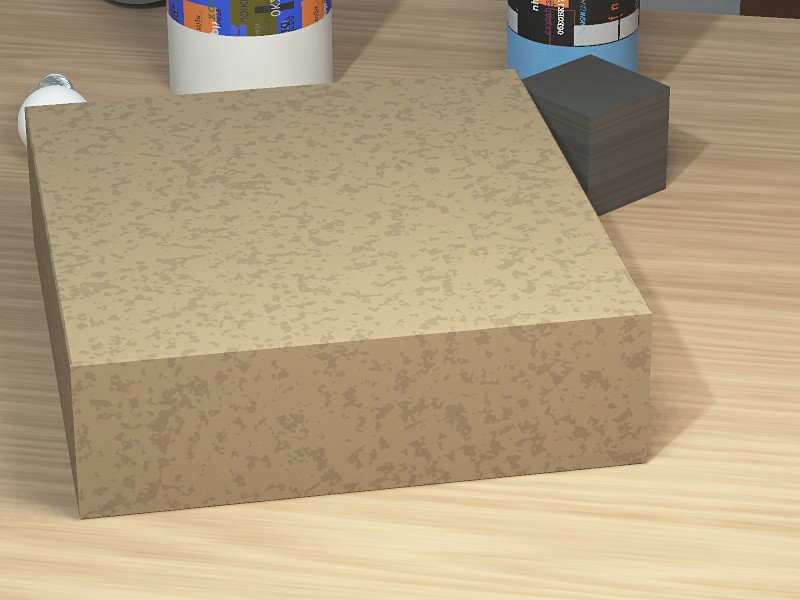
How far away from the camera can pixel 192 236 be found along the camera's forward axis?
108.3 cm

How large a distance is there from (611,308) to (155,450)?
0.17 meters

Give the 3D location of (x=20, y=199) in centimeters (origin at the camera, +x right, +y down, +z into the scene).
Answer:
(-16.3, -4.3, 125.7)

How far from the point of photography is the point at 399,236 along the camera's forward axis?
3.551 feet

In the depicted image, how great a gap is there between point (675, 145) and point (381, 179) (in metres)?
0.22

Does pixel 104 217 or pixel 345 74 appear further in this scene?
pixel 345 74

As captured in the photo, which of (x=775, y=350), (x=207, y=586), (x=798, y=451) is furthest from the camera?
(x=775, y=350)

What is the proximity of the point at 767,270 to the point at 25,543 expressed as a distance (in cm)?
34.8

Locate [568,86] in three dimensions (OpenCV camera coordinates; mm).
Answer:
(72, -91, 1242)

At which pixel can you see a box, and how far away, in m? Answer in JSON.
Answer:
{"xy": [328, 294], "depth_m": 1.041}

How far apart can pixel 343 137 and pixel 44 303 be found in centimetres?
13.6

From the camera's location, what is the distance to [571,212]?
110.0 centimetres

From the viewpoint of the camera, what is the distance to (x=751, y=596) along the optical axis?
38.62 inches

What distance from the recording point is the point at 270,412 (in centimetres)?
101.9

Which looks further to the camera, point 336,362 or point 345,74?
point 345,74

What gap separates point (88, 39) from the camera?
1.42m

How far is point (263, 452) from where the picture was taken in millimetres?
1026

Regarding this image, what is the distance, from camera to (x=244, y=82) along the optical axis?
4.345 ft
